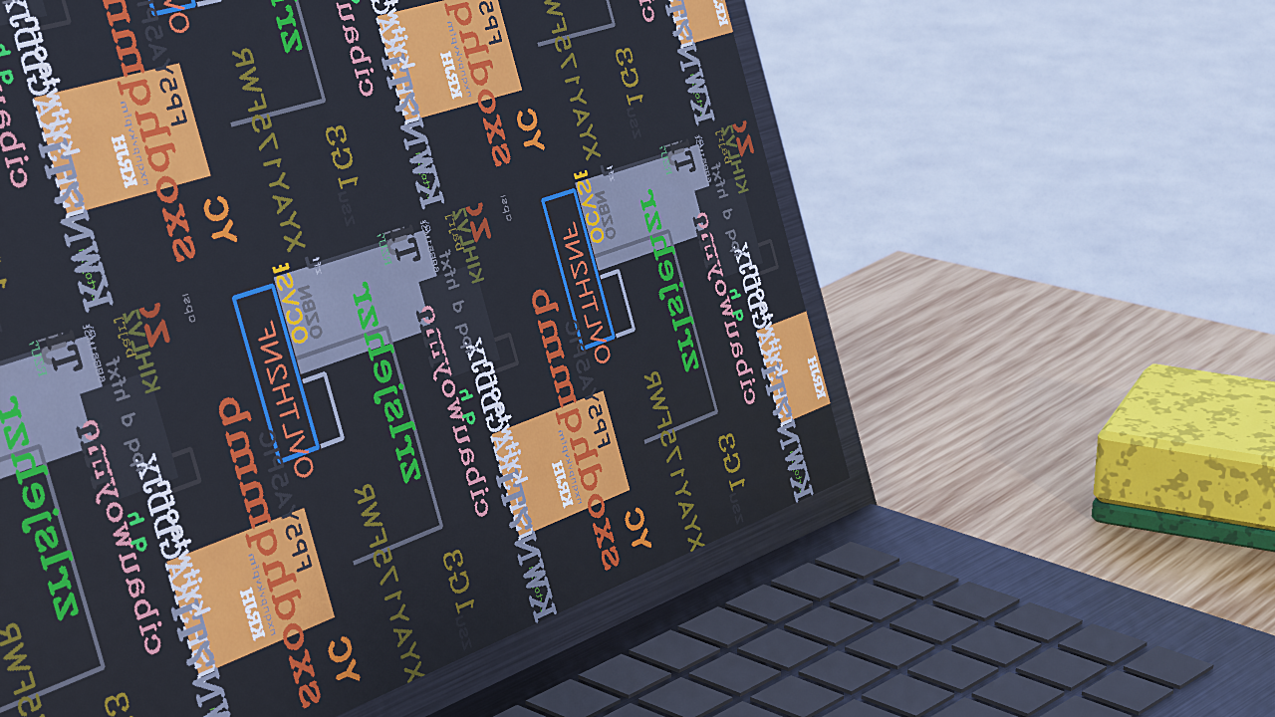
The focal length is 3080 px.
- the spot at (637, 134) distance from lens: 31.6 inches
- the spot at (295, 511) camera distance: 27.7 inches
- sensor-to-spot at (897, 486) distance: 35.3 inches
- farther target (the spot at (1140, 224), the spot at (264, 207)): the spot at (1140, 224)
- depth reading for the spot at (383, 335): 28.7 inches
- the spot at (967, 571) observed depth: 32.0 inches
